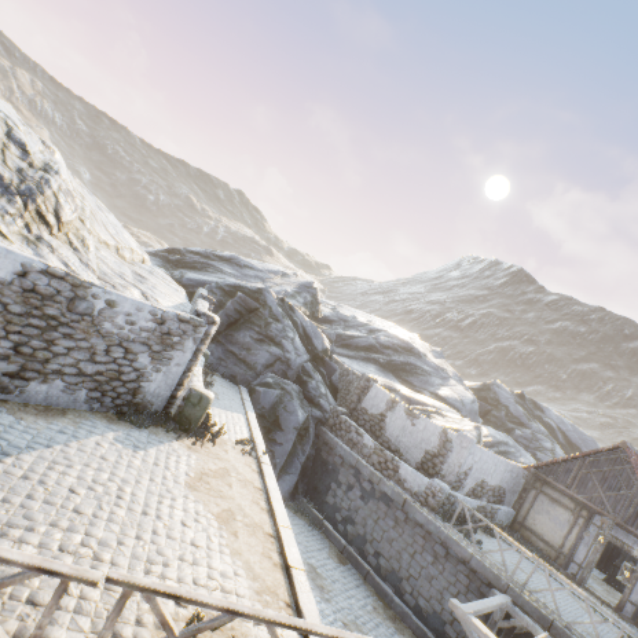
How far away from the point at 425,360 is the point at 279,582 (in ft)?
92.3

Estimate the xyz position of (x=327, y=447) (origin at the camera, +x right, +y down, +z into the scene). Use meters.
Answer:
(0.51, 6.09, 20.60)

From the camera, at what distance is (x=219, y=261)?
3141 cm

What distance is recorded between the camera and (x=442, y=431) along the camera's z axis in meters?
18.2

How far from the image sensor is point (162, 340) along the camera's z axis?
11839 mm

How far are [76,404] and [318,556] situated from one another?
10511 millimetres

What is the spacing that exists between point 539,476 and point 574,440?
20.8 m

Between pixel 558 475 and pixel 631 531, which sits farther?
pixel 558 475

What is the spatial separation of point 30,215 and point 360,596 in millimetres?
16855

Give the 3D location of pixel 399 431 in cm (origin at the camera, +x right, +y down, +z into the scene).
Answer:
(372, 512, 1961)

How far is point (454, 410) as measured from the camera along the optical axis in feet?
96.3

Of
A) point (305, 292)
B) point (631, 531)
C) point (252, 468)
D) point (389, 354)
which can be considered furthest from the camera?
point (389, 354)

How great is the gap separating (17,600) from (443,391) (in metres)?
29.7

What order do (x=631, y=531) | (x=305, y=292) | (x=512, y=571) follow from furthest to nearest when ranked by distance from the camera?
1. (x=305, y=292)
2. (x=631, y=531)
3. (x=512, y=571)

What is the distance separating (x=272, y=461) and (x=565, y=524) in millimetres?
12932

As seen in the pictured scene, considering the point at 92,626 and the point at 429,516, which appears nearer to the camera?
the point at 92,626

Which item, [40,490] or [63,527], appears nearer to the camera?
[63,527]

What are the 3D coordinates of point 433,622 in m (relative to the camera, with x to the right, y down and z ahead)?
(3.91, 10.23, 14.36)

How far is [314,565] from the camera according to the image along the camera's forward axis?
15675mm

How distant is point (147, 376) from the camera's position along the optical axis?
11941 millimetres

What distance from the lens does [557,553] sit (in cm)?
1771

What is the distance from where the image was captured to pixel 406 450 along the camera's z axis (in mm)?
19018

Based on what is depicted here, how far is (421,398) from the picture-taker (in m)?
28.2
